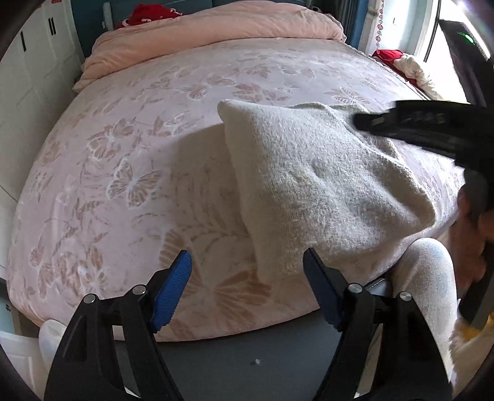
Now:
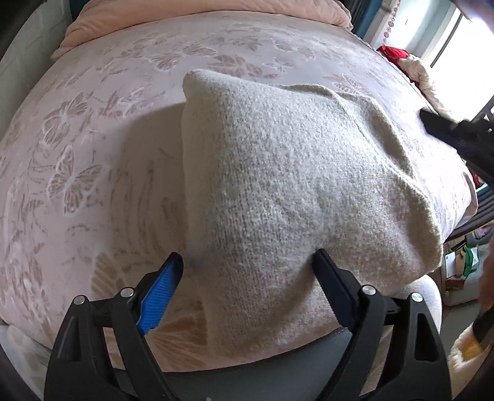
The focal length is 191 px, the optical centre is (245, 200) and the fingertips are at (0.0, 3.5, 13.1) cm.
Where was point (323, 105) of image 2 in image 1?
[317, 115]
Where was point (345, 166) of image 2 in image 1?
[333, 152]
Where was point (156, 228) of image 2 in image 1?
[217, 207]
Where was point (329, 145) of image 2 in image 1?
[321, 140]
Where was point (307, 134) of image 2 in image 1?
[305, 135]
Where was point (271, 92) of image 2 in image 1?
[280, 111]
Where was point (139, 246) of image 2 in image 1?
[204, 221]
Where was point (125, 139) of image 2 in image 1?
[179, 151]
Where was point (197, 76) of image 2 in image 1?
[227, 105]
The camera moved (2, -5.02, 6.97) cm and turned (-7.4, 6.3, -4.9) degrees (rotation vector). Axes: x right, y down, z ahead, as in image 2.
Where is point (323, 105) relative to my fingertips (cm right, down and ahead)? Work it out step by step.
Same point in image 1: (317, 115)
Lens distortion: too large to triangulate
Depth: about 16.3 cm
Right of the camera: about 7.8 cm
Down from the camera: about -9.7 cm
Offset = (right, down, depth) - fingertips = (7.8, -9.7, 16.3) - (0.0, 3.5, 13.1) = (7.8, -13.2, 3.2) cm
Would closing now pinch that exact spot? no
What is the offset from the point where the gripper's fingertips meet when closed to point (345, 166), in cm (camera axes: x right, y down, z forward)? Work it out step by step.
Same point in image 1: (333, 152)
Lens distortion: too large to triangulate
Depth: about 13.8 cm
Right of the camera: about 8.1 cm
Down from the camera: about -2.8 cm
Offset = (right, down, depth) - fingertips = (8.1, -2.8, 13.8) - (0.0, 3.5, 13.1) = (8.1, -6.3, 0.7) cm
Would closing now pinch that exact spot? no
